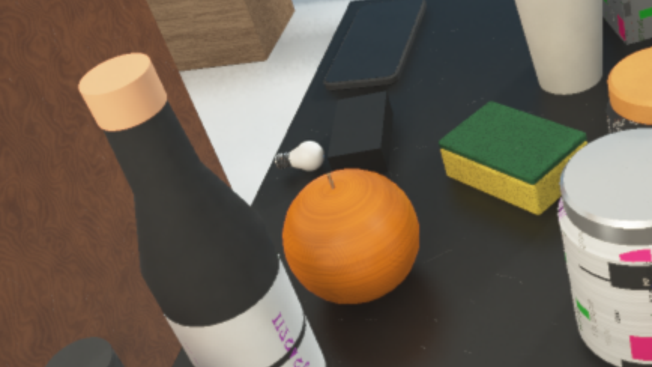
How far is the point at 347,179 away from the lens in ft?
1.707

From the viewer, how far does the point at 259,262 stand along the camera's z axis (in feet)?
1.294

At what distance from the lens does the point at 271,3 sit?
2272 millimetres

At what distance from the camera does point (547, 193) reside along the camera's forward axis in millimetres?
555

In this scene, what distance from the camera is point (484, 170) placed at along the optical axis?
57.7 cm

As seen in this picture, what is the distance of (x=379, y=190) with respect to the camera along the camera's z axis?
20.21 inches

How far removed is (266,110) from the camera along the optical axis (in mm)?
2035

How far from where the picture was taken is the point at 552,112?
64.5 centimetres
